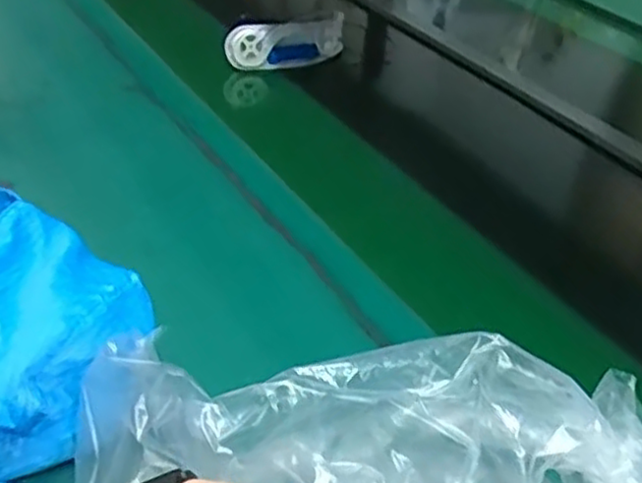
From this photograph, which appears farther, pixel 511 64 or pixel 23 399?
pixel 511 64

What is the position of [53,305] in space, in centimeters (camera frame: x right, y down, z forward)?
(-14.4, 3.5, 38.7)

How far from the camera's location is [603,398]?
367mm

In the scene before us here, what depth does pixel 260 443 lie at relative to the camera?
332 millimetres

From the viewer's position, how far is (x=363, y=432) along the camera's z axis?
1.213 feet

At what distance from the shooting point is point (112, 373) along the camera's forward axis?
0.358 meters

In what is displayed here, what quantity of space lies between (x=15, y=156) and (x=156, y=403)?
41.4 cm

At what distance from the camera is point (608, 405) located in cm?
36.6

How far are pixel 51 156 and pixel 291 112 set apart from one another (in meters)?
0.366

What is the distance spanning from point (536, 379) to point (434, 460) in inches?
3.46

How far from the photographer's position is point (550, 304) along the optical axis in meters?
1.214

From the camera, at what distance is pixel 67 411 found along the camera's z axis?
0.389 metres

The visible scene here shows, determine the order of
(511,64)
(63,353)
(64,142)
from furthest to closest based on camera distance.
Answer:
1. (511,64)
2. (64,142)
3. (63,353)

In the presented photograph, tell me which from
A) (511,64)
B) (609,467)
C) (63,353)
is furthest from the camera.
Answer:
(511,64)

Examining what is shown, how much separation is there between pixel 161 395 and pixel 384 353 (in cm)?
11.1

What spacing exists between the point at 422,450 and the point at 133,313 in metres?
0.186

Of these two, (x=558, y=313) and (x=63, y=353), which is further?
(x=558, y=313)

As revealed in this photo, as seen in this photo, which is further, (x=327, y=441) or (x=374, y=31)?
(x=374, y=31)

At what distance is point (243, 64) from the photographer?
885mm

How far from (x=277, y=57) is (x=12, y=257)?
54.7 cm

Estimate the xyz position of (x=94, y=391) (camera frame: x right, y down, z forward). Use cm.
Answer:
(-11.2, 7.4, 35.4)

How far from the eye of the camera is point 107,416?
362mm

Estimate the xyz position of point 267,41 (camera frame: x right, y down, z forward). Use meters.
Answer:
(-0.065, -0.247, 0.890)
